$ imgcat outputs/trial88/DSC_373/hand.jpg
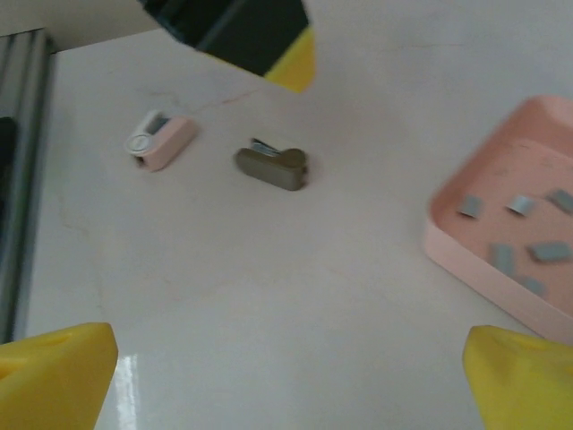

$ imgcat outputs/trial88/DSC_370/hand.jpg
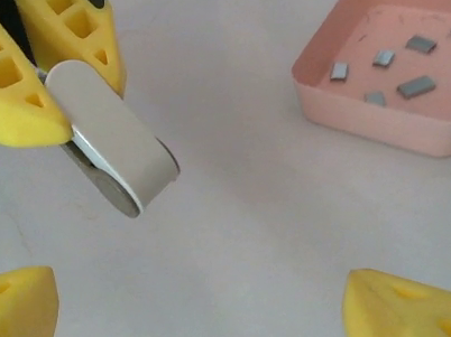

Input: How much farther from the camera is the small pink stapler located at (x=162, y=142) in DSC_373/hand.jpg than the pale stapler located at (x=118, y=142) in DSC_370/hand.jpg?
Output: 15.7 cm.
